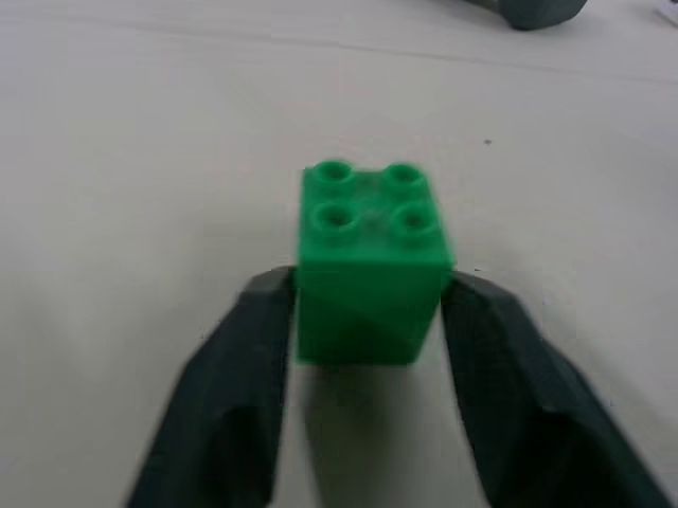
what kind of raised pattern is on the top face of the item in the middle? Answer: round studs in a two by two grid
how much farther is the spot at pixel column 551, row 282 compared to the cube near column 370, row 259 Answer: The gap is 47 mm.
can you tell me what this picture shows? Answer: a dark two-fingered gripper is holding a green toy block with studs on top, above a pale surface.
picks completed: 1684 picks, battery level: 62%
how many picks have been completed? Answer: 1684 picks have been completed.
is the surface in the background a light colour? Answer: yes, it's pale
